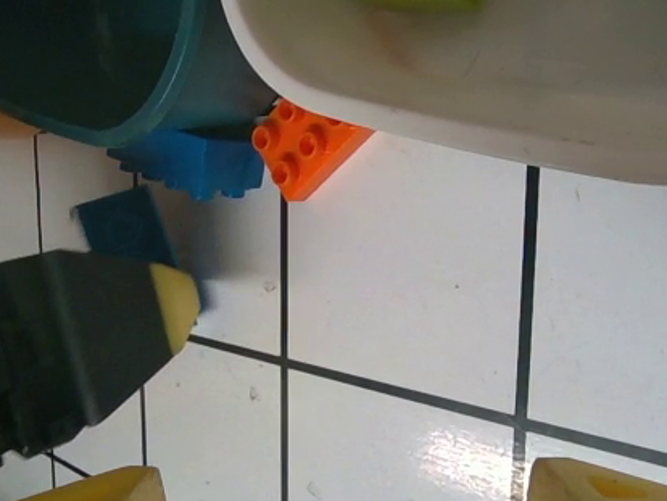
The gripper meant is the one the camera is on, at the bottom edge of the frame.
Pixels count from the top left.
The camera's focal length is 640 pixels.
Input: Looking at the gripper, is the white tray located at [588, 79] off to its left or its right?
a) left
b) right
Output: b
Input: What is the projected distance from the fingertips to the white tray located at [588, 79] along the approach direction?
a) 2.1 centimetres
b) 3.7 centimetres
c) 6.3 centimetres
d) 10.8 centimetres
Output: d
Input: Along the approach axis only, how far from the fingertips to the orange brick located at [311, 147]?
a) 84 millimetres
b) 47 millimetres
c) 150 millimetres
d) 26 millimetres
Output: c
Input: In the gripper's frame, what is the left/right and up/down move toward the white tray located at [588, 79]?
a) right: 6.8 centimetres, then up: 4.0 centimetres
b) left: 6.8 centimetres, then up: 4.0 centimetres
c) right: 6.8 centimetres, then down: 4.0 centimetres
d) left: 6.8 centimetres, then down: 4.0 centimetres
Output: a
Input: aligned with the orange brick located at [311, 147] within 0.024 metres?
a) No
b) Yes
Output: b
